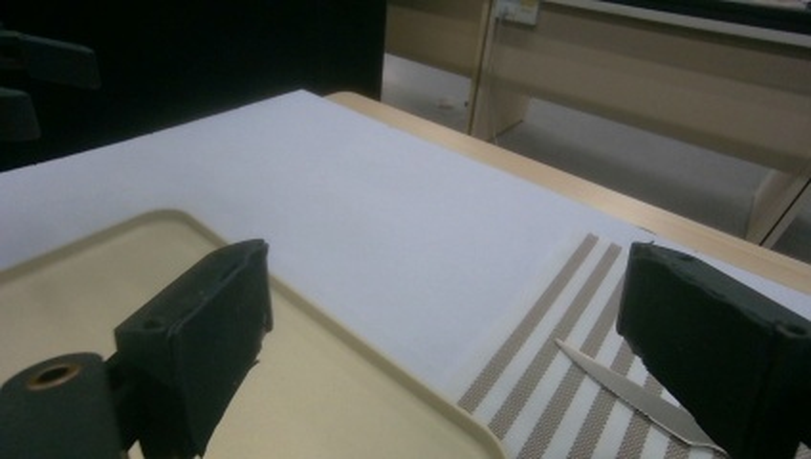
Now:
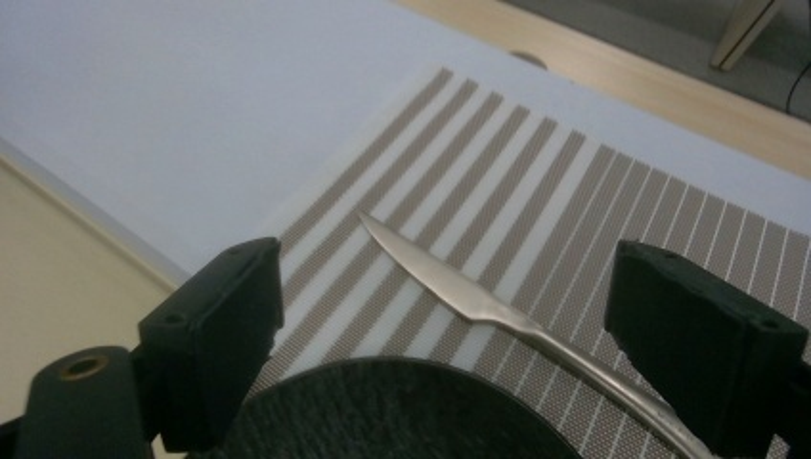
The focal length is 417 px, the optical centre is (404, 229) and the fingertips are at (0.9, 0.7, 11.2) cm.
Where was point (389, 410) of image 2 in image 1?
out of view
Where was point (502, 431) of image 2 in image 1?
out of view
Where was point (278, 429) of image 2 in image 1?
out of view
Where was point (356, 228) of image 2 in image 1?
[557, 353]
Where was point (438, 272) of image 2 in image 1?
[643, 397]
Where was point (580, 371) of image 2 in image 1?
out of view
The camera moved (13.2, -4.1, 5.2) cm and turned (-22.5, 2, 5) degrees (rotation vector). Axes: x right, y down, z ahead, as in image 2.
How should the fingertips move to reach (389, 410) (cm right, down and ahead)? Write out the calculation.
Match in image 1: out of view, so can't triangulate
Depth by eye ≈ 19.2 cm
Right of the camera = (x - centre x) × depth / focal length = (389 - 404) × 19.2 / 417 = -0.7 cm
Down from the camera = (y - centre y) × depth / focal length = (410 - 229) × 19.2 / 417 = 8.3 cm
From the fingertips = (right, down, depth) - fingertips = (-0.7, 8.3, 19.2) - (0.9, 0.7, 11.2) = (-1.6, 7.6, 8.0) cm
Between the fingers? no
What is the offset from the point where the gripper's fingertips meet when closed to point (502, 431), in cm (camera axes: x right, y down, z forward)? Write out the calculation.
Match in image 1: out of view, so can't triangulate
Depth by eye ≈ 18.9 cm
Right of the camera = (x - centre x) × depth / focal length = (502 - 404) × 18.9 / 417 = 4.4 cm
Down from the camera = (y - centre y) × depth / focal length = (431 - 229) × 18.9 / 417 = 9.2 cm
From the fingertips = (right, down, depth) - fingertips = (4.4, 9.2, 18.9) - (0.9, 0.7, 11.2) = (3.5, 8.5, 7.7) cm
Between the fingers? no
